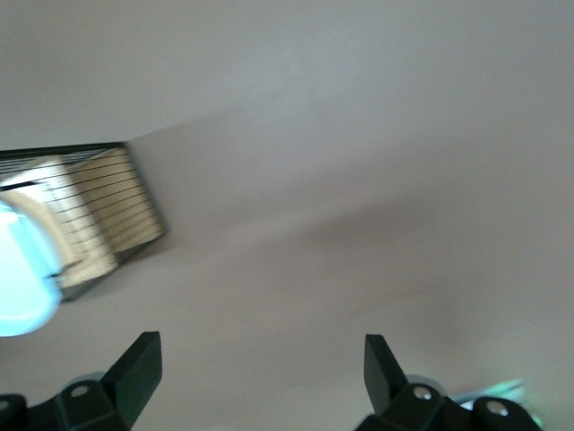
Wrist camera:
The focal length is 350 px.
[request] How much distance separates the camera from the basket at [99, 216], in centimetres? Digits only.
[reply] 43.0
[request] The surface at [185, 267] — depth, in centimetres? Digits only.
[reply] 59.3
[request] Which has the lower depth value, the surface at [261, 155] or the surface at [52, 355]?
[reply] surface at [261, 155]
